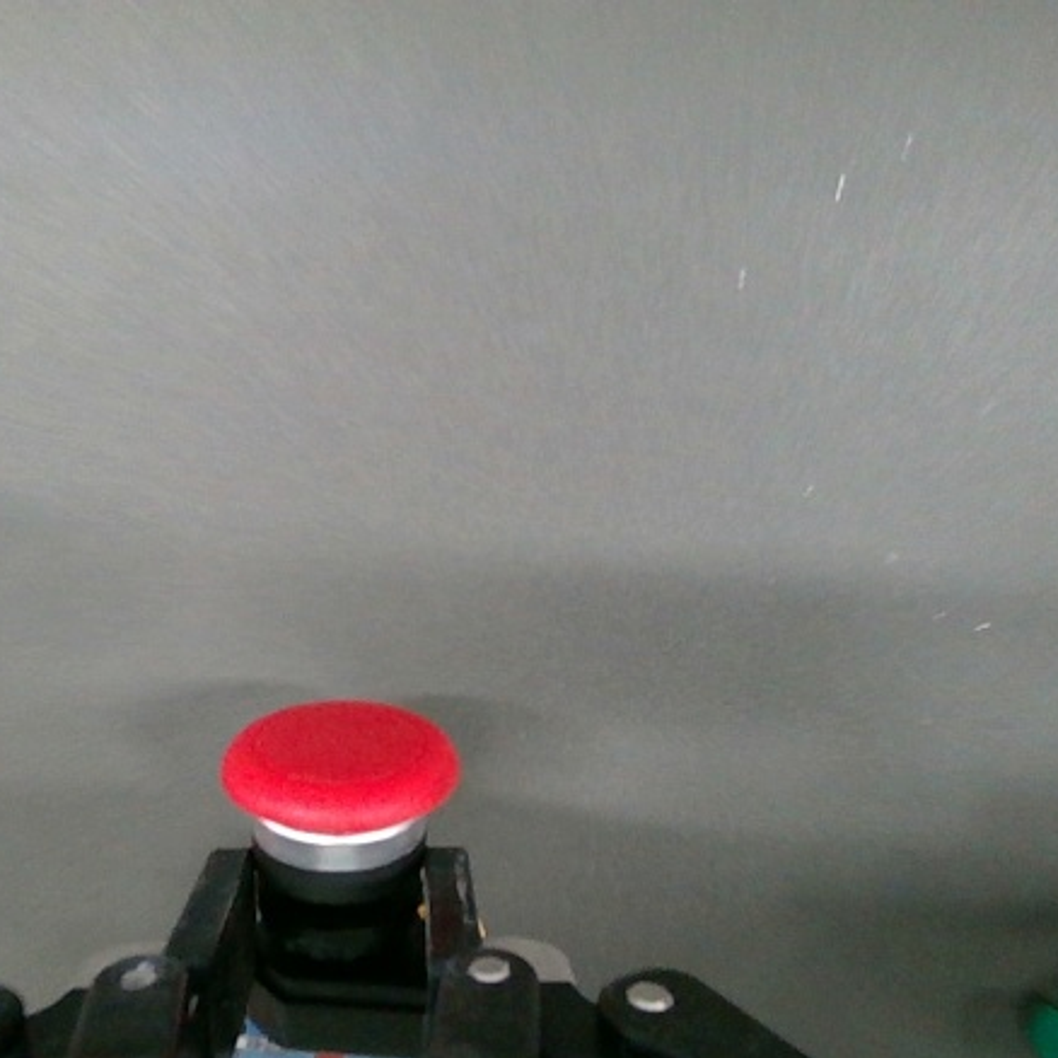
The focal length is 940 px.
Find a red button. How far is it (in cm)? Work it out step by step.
Position in the image: (334, 766)
Edges: (223, 768), (457, 768)
Size in the image = 457 - 223 = 234 px
Physical size: about 3.7 cm
Distance = focal length * physical size / size in the image = 940 * 3.7 / 234 = 14.9 cm
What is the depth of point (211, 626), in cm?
19.9
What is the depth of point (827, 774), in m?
0.205
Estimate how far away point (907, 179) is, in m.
0.181
